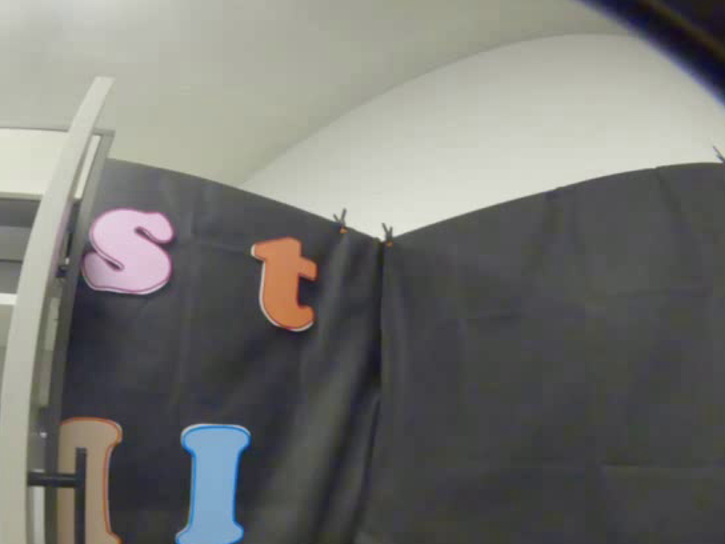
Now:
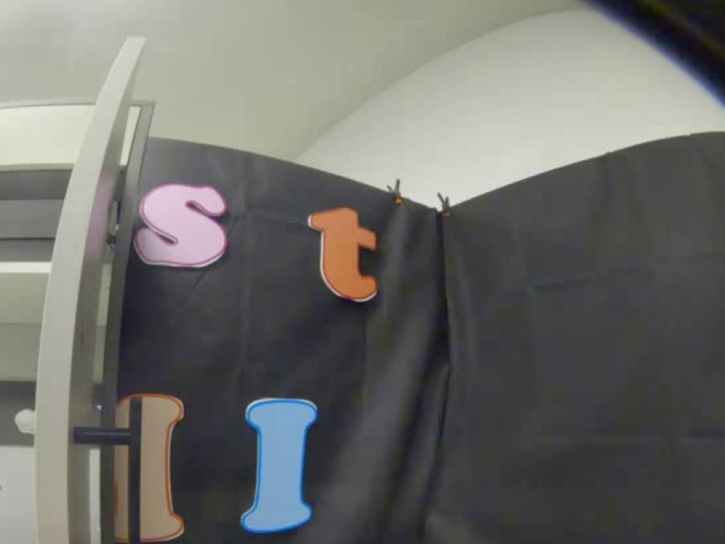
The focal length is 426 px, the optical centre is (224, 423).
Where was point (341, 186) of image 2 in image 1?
[288, 215]
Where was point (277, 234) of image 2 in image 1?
[221, 262]
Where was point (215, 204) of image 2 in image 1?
[163, 231]
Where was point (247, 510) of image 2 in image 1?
[181, 529]
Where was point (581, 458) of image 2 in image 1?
[505, 483]
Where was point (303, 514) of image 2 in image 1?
[235, 533]
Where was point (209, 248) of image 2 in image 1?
[154, 275]
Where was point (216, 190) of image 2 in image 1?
[165, 216]
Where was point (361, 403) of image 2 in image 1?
[293, 429]
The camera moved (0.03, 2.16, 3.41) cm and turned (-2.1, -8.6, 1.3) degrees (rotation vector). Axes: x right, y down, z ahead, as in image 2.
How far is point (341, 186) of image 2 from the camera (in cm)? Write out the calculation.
In image 1: (288, 215)
Lens distortion: too large to triangulate
Depth by eye ≈ 86.0 cm
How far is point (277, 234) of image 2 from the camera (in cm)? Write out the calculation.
In image 1: (221, 262)
Lens distortion: too large to triangulate
Depth by eye ≈ 79.5 cm
